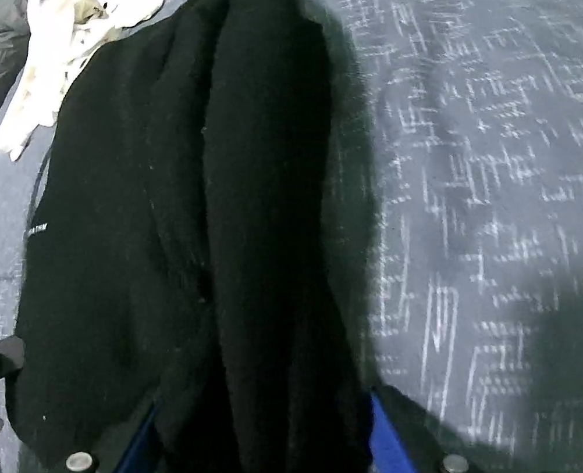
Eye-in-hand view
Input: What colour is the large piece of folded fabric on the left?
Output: Black.
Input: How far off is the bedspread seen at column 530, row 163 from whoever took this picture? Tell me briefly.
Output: Its depth is about 9.9 cm.
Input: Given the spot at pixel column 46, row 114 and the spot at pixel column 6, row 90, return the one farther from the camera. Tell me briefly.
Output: That's the spot at pixel column 6, row 90.
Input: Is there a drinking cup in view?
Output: No, there isn't.
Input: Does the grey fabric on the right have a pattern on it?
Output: Yes, it is covered in small pale, broken lines.
